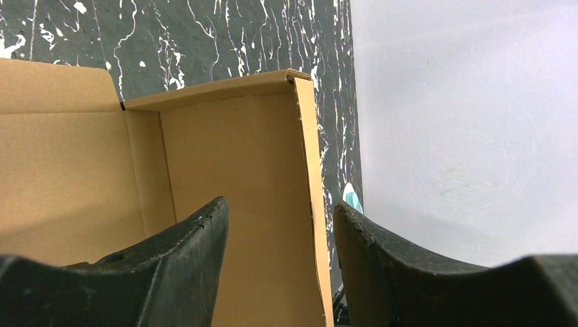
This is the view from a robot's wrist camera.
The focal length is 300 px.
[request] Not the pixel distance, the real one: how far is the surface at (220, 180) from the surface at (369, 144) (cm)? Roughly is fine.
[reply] The distance is about 61 cm.
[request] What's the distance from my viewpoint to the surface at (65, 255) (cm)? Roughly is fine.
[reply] Approximately 18 cm.
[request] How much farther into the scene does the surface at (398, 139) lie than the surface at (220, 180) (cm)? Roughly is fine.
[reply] By about 51 cm.
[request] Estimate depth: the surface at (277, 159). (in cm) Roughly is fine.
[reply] I'd estimate 18 cm.
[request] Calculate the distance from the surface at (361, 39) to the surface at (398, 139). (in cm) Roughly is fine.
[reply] Straight line: 26 cm.
